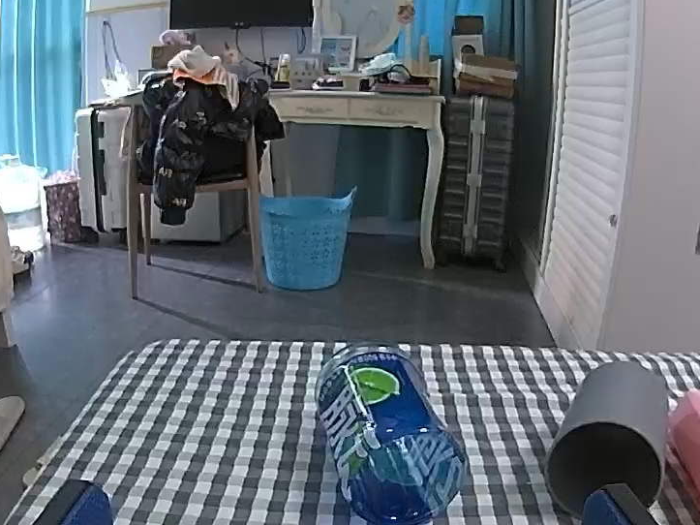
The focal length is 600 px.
- Would a person carrying the blue basket at column 299, row 228 over to the grey cup have to move it toward the right or the left side of the photo?
a) left
b) right
- b) right
- Is the blue basket at column 299, row 228 too wide to be grasped by fingers that can open only to 80 cm?
a) Yes
b) No
- b) No
- the move from the lime label at column 375, row 385 to the blue basket at column 299, row 228 in camera left/right, up/down, forward/back?
a) 18.1 cm right, 36.6 cm down, 175.3 cm forward
b) 18.1 cm left, 36.6 cm up, 175.3 cm forward
c) 18.1 cm left, 36.6 cm down, 175.3 cm forward
d) 18.1 cm right, 36.6 cm up, 175.3 cm forward
- b) 18.1 cm left, 36.6 cm up, 175.3 cm forward
